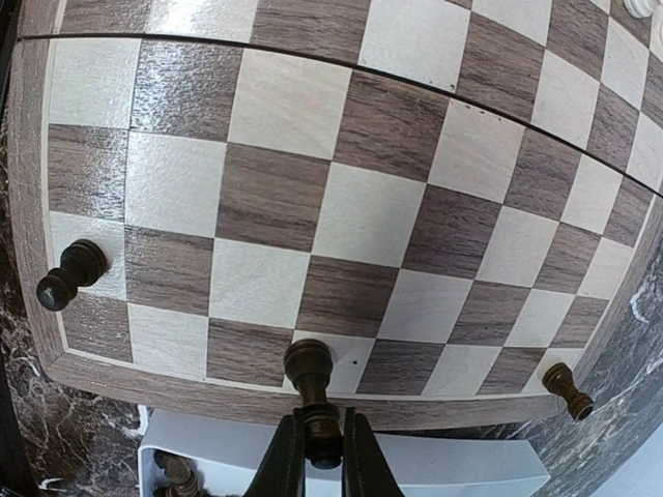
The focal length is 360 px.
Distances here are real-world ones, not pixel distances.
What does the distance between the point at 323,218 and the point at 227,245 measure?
0.101 feet

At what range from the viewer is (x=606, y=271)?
13.0cm

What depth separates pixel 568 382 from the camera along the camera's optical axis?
0.141 m

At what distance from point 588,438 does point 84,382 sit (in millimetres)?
408

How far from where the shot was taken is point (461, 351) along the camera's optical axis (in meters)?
0.136

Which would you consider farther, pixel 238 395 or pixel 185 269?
pixel 238 395

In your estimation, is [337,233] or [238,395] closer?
[337,233]

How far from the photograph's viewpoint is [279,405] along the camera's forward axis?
0.452 feet

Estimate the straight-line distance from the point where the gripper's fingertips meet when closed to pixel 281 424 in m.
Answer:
0.017

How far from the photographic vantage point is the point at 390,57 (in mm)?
89

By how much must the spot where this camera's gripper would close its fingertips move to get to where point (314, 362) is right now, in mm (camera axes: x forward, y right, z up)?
(24, -3, 13)

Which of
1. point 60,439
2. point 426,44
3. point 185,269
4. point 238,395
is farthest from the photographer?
point 60,439

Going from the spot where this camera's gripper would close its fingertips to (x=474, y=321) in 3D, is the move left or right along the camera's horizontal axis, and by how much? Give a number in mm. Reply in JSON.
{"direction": "right", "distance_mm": 60}

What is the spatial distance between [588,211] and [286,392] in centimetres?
14.4

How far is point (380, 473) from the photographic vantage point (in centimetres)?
6.4

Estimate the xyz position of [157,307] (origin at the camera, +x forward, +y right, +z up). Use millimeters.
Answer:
(114, -57, -20)

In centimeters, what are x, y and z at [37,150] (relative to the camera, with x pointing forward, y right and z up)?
(8.7, -9.3, 3.2)

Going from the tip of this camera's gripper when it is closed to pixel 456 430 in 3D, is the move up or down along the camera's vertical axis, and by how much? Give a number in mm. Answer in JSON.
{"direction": "down", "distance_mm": 65}

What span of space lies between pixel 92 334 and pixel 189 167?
0.079 m

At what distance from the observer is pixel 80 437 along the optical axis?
17.5 centimetres

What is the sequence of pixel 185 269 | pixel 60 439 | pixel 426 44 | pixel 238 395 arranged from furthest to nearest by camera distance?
pixel 60 439 > pixel 238 395 > pixel 185 269 > pixel 426 44

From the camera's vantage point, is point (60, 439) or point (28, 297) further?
point (60, 439)

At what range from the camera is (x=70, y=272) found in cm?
8.9

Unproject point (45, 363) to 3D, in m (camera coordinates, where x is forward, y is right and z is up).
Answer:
(0.120, -0.124, -0.051)

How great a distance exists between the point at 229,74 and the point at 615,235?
6.58 inches

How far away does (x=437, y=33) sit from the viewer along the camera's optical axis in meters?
0.087

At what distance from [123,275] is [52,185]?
4.0 centimetres
